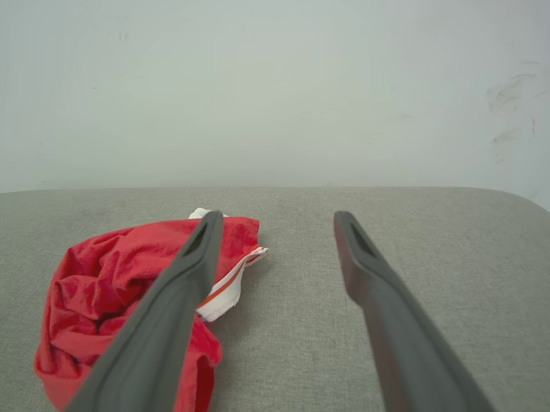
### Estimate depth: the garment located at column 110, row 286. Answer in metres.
around 0.213 metres

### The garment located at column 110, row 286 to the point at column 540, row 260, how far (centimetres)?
around 43.8 centimetres

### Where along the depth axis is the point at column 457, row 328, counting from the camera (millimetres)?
around 242 millimetres

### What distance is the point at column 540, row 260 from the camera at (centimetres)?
around 30.4 centimetres

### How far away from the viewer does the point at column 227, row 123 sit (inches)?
around 23.5 inches

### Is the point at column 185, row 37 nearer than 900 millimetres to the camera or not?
yes

